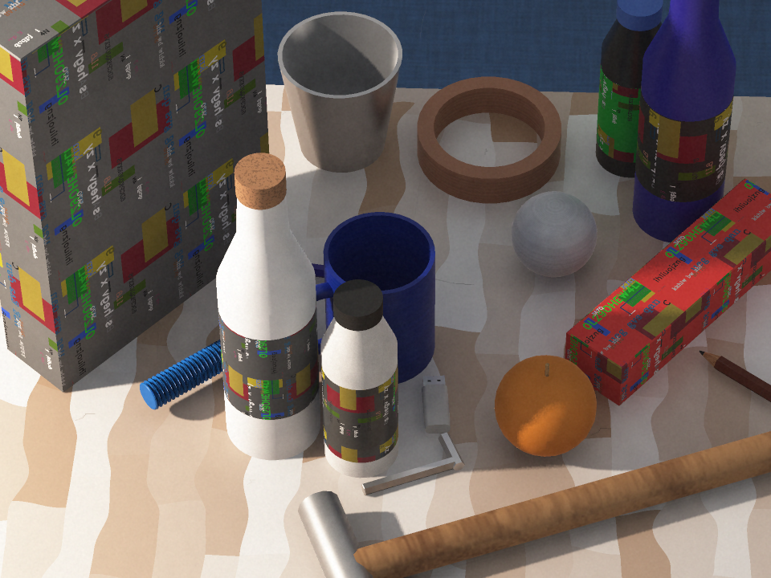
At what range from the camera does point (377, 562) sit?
6.386ft

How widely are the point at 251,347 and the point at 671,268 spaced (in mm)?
302

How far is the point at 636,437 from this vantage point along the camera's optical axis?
2.040 meters

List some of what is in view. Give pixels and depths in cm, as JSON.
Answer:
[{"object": "hex key", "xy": [420, 471], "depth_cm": 201.5}]

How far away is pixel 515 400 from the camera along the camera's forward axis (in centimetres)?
199.6

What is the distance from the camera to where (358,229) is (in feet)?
6.744

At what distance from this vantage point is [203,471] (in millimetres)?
2025

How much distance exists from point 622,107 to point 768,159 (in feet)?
0.407

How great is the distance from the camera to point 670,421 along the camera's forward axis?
204.9 centimetres

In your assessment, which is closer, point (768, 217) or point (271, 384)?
point (271, 384)

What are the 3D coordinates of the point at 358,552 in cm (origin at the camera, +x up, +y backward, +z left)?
(-16.0, -195.0, 1.6)

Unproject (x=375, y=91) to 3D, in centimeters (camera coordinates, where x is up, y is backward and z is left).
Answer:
(13.1, -213.4, 0.7)

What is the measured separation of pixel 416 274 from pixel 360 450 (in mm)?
138

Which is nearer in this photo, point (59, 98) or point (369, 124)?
point (59, 98)

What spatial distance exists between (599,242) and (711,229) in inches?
3.30

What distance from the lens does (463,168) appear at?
2167 millimetres

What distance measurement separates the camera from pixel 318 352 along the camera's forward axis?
6.762 ft
